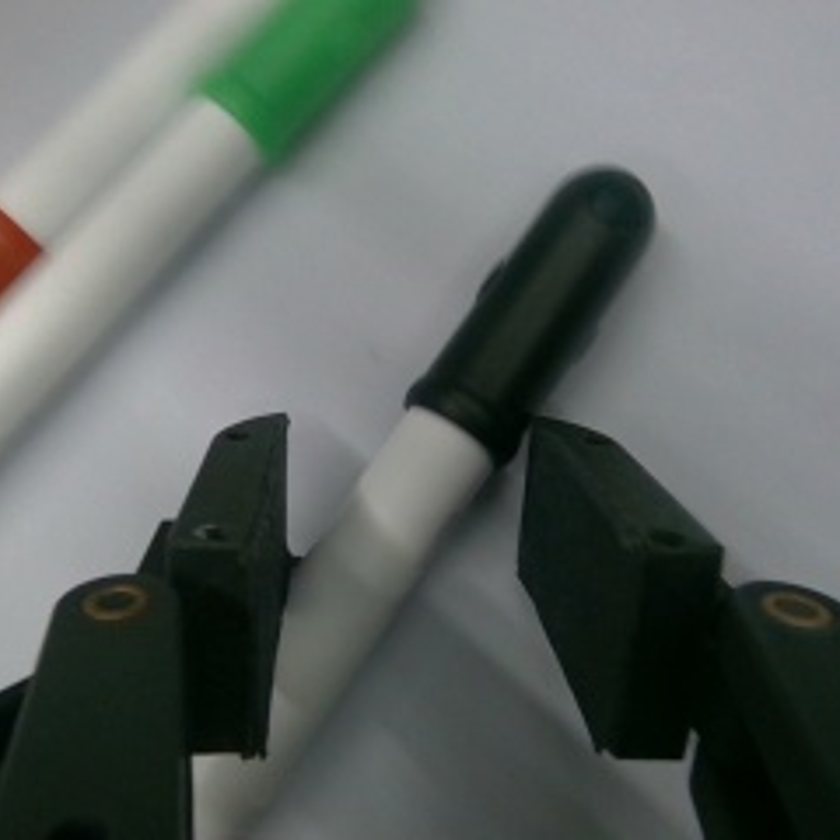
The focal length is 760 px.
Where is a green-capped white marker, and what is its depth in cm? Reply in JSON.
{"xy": [299, 61], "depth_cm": 11.8}
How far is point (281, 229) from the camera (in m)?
0.125
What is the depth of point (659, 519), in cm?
7.1
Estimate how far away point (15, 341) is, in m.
0.111
